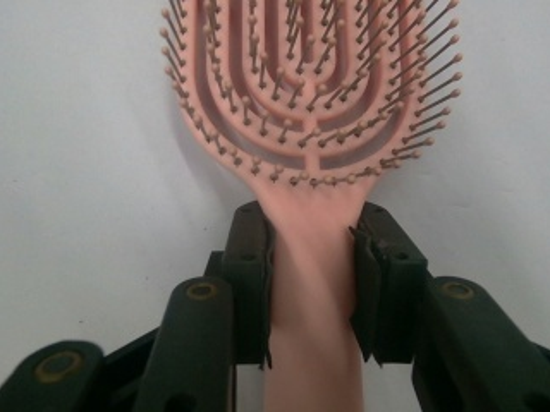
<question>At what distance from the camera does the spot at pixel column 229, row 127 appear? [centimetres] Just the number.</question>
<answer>8.7</answer>
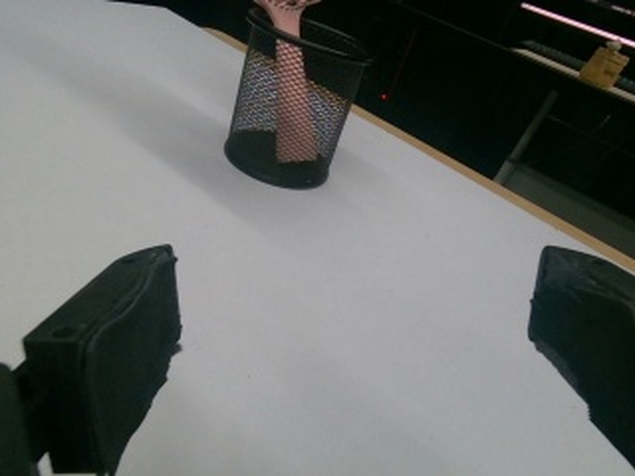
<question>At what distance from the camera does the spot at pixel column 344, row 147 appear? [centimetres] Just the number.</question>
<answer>41.0</answer>
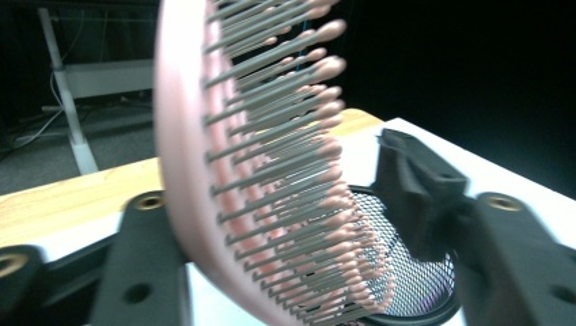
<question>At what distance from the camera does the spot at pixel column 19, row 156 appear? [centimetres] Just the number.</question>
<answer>134.2</answer>
